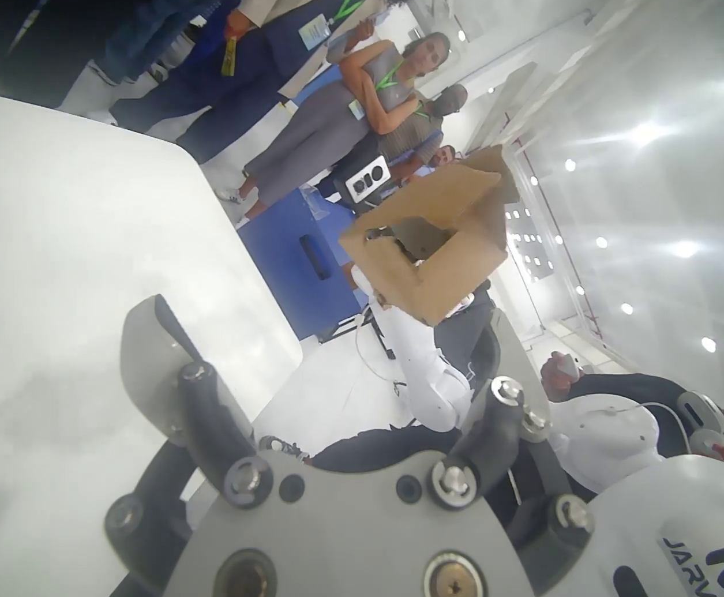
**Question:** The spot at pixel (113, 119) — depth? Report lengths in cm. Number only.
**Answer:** 124.6

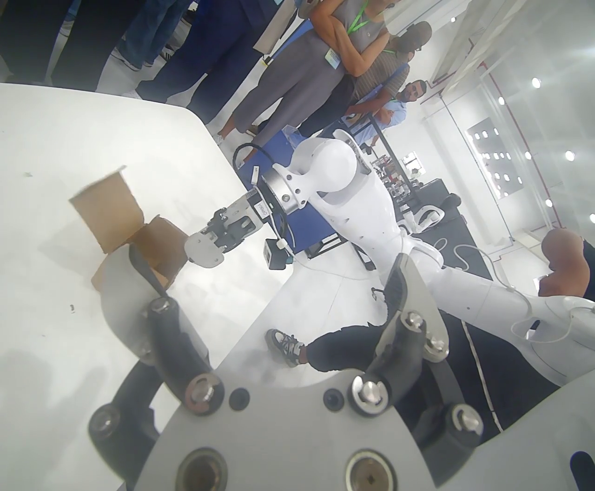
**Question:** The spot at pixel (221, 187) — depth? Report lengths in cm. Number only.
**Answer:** 62.0

